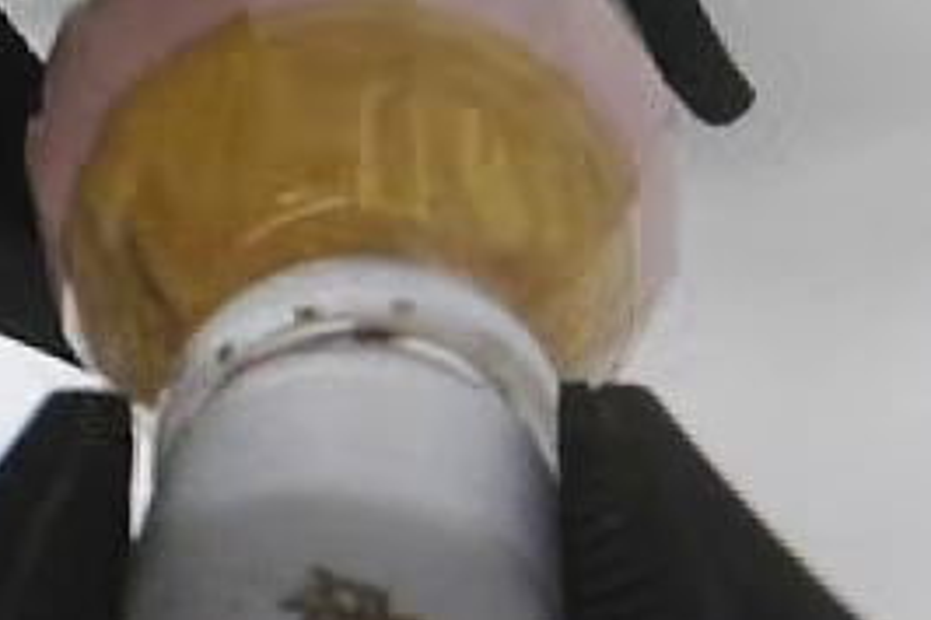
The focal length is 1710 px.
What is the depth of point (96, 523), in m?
0.10
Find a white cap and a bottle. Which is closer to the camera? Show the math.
White cap: at (341, 597), depth ≈ 10.8 cm
Bottle: at (386, 134), depth ≈ 14.0 cm
Depths: 10.8 < 14.0
Closer to the camera: white cap
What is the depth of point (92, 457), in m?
0.10
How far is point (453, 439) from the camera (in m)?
0.11
